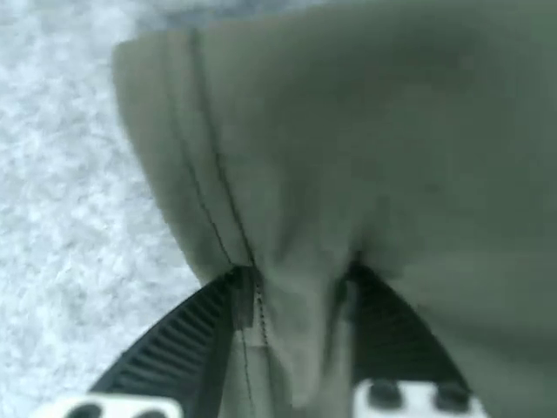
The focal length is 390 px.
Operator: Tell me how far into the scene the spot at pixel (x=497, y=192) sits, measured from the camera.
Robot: 10.4 centimeters
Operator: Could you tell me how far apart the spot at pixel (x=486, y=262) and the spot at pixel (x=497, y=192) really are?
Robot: 2.0 centimeters
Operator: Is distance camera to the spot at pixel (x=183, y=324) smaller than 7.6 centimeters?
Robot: No
